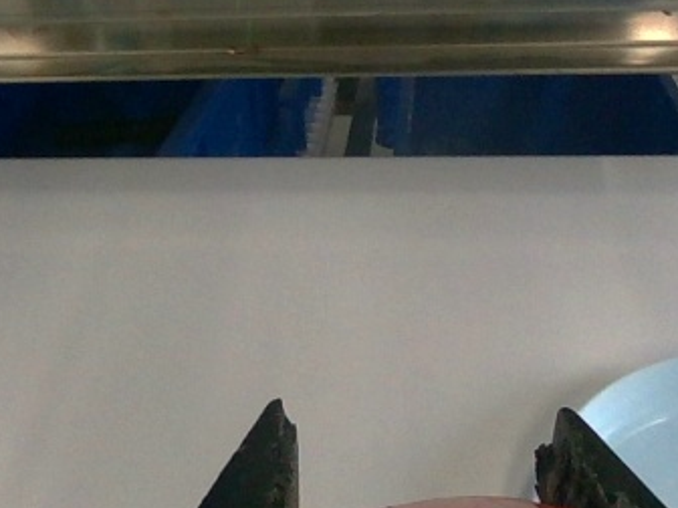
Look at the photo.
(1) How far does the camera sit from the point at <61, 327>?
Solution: around 0.408 m
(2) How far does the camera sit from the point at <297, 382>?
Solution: around 0.374 m
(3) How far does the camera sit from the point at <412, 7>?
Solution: around 0.378 m
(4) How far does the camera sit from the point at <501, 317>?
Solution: around 0.392 m
